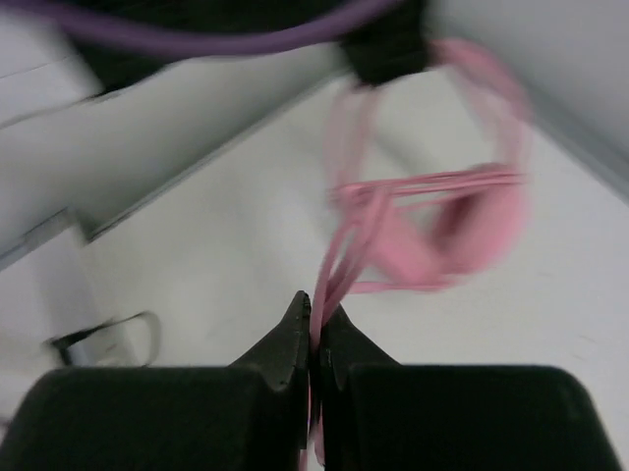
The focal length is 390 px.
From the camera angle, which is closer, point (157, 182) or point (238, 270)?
point (238, 270)

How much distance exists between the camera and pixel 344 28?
23.5cm

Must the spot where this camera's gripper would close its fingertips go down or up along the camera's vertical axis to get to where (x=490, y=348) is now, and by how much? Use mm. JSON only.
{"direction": "down", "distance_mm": 116}

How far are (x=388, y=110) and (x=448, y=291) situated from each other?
315 millimetres

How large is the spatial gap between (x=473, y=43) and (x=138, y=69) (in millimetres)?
682

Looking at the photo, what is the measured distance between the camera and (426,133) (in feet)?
2.007

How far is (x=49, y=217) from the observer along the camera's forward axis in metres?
0.679

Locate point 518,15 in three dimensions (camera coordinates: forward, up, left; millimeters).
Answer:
(585, 342, -305)

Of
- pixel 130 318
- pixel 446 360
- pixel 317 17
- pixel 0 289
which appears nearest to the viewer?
pixel 317 17

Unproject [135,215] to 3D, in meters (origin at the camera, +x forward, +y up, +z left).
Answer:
(0.643, 0.038, 0.308)

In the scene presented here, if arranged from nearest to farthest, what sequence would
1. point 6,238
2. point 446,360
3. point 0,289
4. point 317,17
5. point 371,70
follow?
point 317,17 → point 371,70 → point 446,360 → point 0,289 → point 6,238

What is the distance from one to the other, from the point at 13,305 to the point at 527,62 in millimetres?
910

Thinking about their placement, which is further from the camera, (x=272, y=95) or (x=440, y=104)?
(x=272, y=95)

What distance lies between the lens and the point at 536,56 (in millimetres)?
600

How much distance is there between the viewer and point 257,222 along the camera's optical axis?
60.2 cm

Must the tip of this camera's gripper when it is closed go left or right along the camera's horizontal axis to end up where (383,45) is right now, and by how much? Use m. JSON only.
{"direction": "right", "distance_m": 0.046}

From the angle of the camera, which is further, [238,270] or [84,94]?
[238,270]

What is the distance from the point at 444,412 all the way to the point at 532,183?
60.9 centimetres

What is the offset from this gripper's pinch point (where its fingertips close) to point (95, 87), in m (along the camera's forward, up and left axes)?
(0.031, 0.094, 0.103)

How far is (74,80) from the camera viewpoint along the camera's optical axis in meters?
0.173

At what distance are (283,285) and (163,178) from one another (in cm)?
38.0

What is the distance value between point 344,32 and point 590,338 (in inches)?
18.20

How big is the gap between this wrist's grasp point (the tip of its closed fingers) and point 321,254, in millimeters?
416

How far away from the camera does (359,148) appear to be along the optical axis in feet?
2.039

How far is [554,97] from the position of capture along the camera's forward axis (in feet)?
2.010

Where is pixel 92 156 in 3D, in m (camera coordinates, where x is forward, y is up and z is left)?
(0.645, 0.137, 0.381)

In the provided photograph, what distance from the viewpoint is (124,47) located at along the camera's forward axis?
16.9 centimetres
